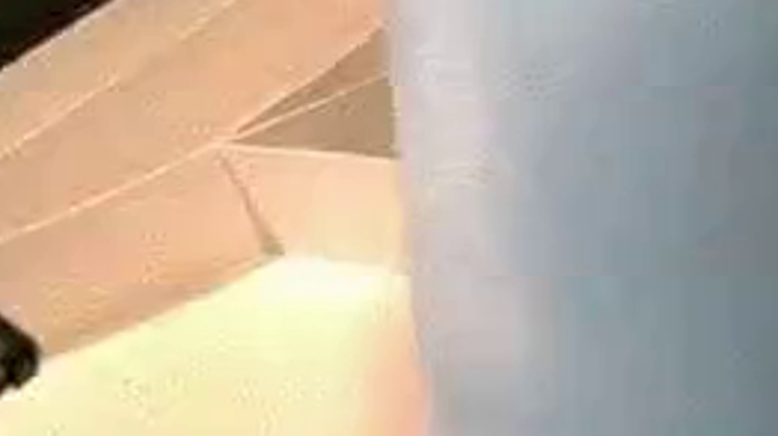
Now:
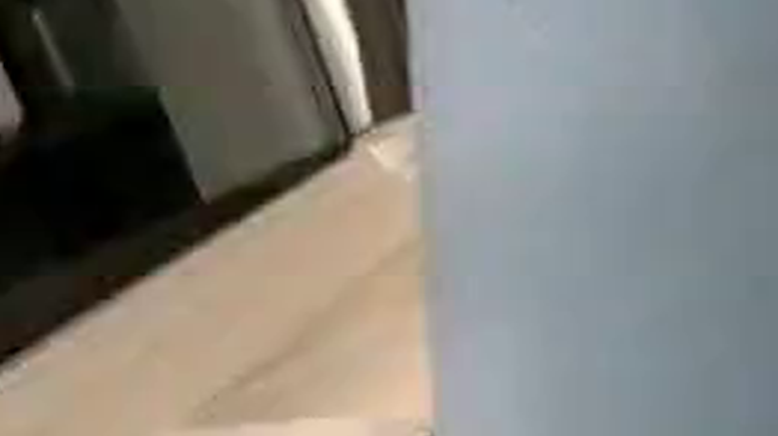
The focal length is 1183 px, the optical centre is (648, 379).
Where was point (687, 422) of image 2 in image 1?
out of view
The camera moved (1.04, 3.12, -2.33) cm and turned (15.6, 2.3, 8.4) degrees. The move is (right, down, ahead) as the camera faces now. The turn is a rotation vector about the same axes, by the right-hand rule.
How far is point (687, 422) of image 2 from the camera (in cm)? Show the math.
Match in image 1: out of view, so can't triangulate
Depth ≈ 5.2 cm
